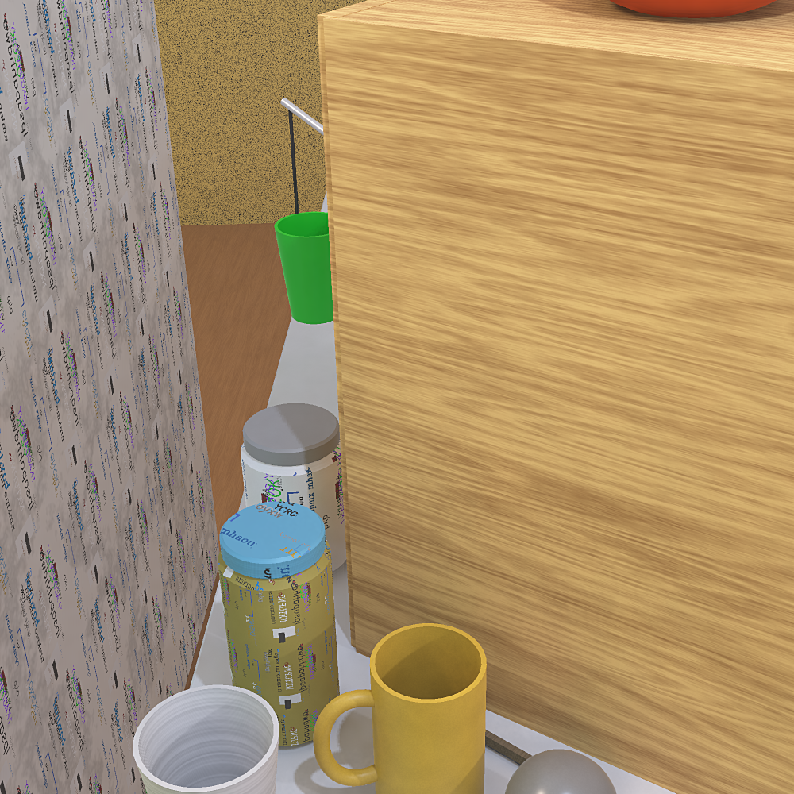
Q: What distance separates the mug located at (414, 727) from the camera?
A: 26 inches
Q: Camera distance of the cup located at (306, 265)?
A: 43 inches
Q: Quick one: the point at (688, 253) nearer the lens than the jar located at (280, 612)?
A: yes
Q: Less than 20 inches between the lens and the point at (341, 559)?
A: no
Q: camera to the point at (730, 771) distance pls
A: 27 inches
